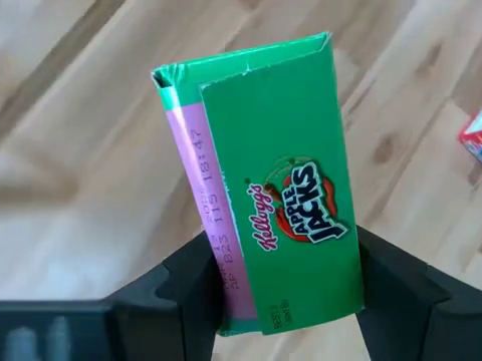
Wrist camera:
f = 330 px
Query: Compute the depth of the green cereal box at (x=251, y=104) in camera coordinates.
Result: About 70 mm.
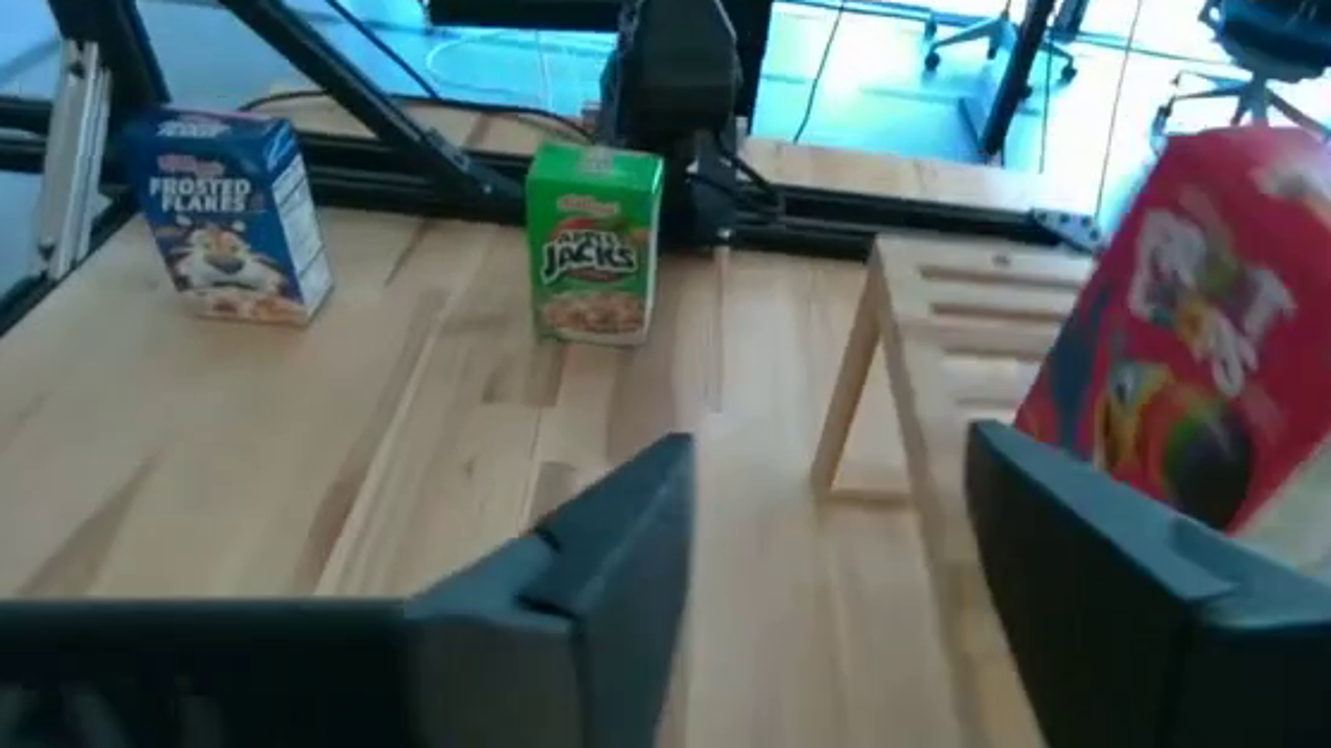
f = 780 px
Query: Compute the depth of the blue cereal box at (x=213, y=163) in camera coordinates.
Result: About 410 mm.
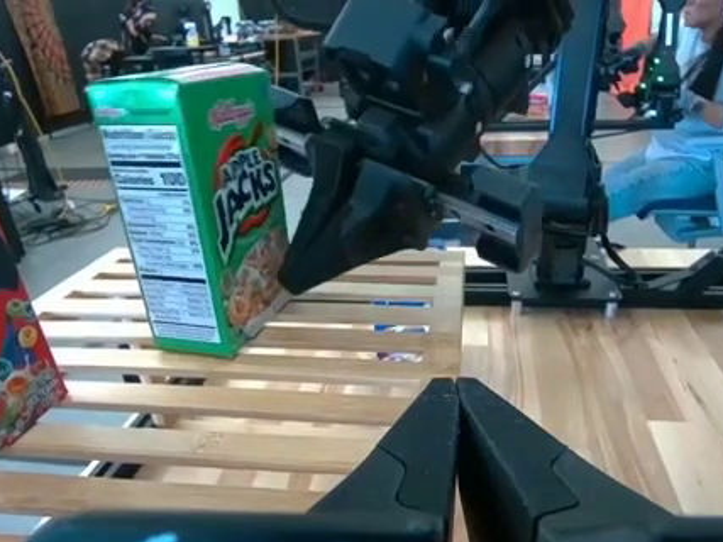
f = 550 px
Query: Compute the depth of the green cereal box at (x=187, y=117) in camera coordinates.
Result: About 213 mm.
